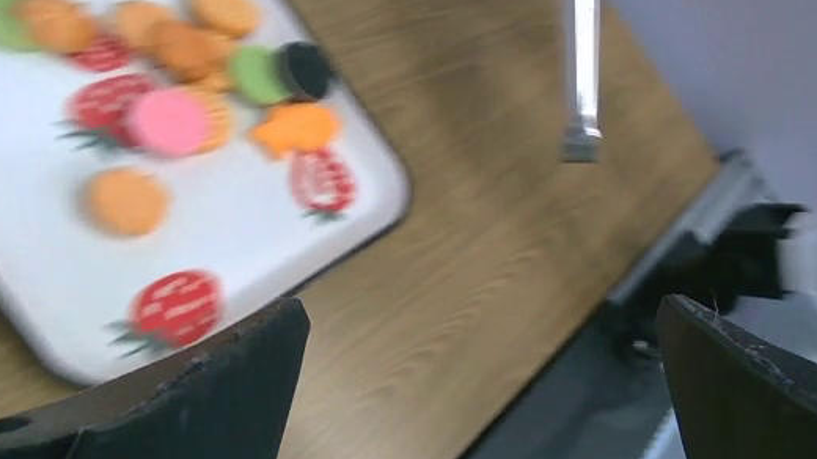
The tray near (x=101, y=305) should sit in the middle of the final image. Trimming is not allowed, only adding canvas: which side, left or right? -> left
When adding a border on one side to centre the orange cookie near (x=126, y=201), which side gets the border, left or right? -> left
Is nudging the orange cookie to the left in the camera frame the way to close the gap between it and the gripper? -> no
